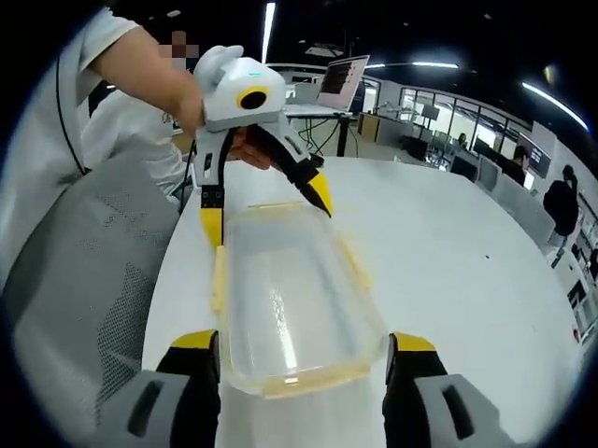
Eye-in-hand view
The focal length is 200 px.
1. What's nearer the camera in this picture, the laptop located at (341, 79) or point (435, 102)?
laptop located at (341, 79)
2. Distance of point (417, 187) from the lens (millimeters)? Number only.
486
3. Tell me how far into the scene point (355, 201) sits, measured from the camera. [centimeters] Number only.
38.4
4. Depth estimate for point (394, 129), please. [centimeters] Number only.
398.3
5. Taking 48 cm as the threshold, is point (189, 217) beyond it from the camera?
no
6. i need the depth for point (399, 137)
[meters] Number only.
4.116
